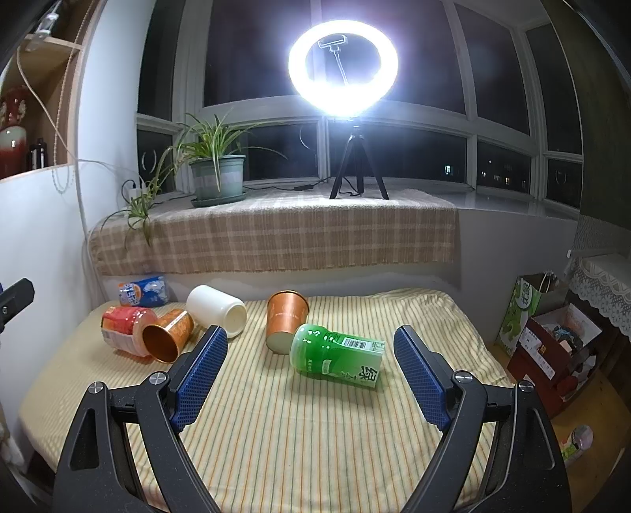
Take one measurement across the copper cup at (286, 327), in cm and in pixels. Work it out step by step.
Physical size ≈ 10.2 cm
Edge pixels: (285, 354), (288, 290)
Apparent size = √((288 − 285)² + (354 − 290)²) = 64 px
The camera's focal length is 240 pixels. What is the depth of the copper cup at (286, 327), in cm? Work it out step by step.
Depth = focal length × physical size ÷ apparent size = 240 × 10.2 ÷ 64 = 38.2 cm
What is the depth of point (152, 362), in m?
0.31
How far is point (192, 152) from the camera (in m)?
0.49
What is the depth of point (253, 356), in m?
0.35
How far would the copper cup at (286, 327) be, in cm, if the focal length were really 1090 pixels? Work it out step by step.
Depth = focal length × physical size ÷ apparent size = 1090 × 10.2 ÷ 64 = 173.7 cm
